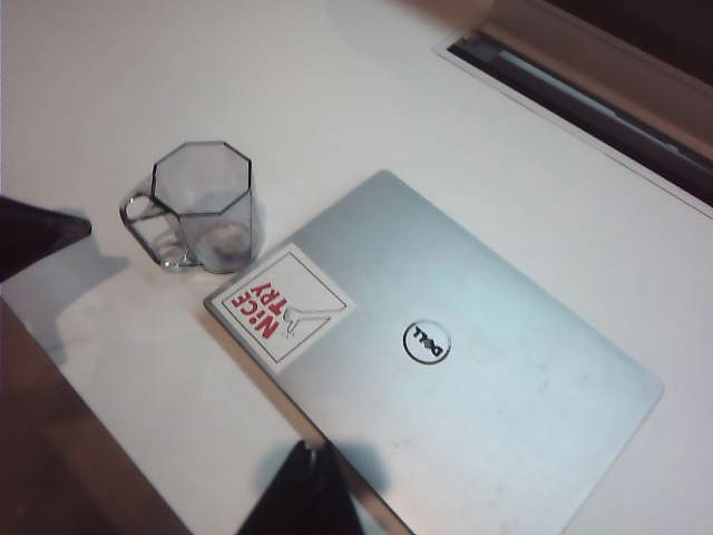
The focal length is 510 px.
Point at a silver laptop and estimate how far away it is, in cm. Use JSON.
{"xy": [474, 400], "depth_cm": 40.0}
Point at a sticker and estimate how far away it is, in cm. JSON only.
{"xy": [285, 303], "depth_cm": 43.8}
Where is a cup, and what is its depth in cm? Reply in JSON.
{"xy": [189, 214], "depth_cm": 38.4}
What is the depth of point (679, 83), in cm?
56.5
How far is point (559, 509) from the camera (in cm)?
36.1
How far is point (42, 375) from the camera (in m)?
1.196
